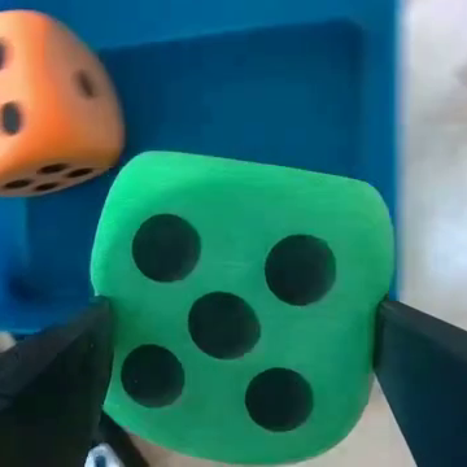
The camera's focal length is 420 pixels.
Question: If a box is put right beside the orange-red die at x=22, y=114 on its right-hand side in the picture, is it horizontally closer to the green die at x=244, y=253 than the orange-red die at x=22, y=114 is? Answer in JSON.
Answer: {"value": "yes"}

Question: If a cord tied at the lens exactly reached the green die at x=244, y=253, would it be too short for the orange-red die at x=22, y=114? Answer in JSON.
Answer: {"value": "yes"}

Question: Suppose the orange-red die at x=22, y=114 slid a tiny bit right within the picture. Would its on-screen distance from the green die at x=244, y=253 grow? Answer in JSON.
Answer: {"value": "no"}

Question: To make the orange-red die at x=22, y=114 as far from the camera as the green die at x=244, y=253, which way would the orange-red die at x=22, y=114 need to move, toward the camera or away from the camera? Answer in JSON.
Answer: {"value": "toward the camera"}

